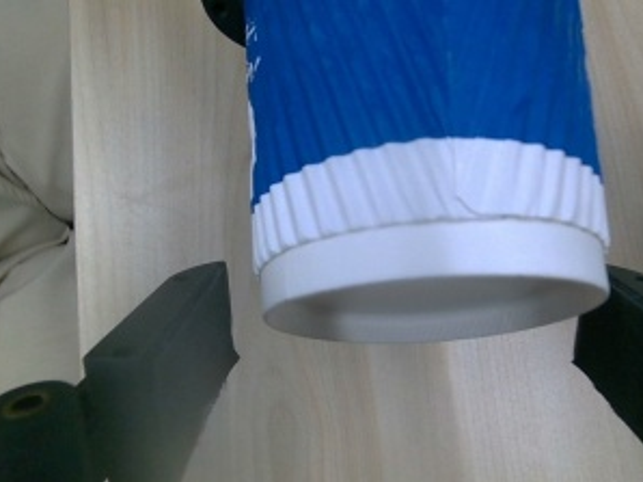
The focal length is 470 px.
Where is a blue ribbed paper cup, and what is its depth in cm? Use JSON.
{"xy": [430, 215], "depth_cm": 5.9}
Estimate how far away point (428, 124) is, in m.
0.060
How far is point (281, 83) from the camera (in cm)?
6.9
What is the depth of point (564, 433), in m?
0.169
